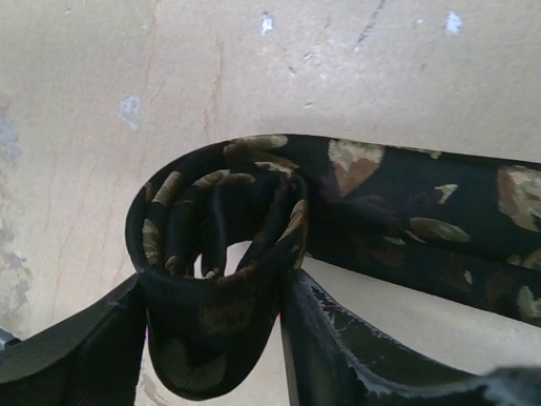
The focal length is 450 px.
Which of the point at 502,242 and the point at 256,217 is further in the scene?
the point at 256,217

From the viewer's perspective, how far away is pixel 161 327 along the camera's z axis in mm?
126

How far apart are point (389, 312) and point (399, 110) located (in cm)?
8.1

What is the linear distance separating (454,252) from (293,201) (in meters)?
0.06

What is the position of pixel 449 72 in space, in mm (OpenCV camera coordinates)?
(61, -45, 159)

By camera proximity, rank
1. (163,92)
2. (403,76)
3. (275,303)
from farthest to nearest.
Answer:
(163,92) → (403,76) → (275,303)

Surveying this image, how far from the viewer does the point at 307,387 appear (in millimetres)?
111

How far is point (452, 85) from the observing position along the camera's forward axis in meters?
0.16

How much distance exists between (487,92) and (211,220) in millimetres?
103

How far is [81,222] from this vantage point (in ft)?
0.86

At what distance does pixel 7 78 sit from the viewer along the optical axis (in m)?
0.27

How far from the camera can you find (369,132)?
17.5 centimetres

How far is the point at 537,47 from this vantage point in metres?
0.15

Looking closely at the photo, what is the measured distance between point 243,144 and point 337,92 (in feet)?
0.14

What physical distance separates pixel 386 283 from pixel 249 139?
0.263 feet

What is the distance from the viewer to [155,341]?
130 millimetres

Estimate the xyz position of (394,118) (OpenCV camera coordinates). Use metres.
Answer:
(0.046, -0.031, 0.170)

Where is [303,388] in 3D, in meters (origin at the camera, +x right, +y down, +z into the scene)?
(0.009, 0.050, 0.122)

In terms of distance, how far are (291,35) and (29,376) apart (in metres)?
0.16

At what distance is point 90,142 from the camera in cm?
24.4

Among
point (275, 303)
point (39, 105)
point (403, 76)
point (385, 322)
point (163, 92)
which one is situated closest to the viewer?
point (275, 303)

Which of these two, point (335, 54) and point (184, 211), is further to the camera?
point (335, 54)
